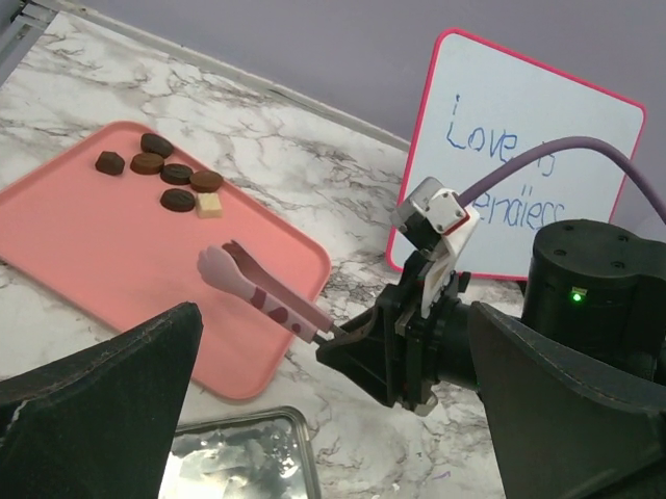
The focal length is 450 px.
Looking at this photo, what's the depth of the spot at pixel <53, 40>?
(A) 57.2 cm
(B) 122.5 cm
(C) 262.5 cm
A
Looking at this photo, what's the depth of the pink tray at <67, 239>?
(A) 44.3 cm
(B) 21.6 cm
A
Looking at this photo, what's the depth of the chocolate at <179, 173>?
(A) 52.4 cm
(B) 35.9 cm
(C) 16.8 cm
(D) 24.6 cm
A
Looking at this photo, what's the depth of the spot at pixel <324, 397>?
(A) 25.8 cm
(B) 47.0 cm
B
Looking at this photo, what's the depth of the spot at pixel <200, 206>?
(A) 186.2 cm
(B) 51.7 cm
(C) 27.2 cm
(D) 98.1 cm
B
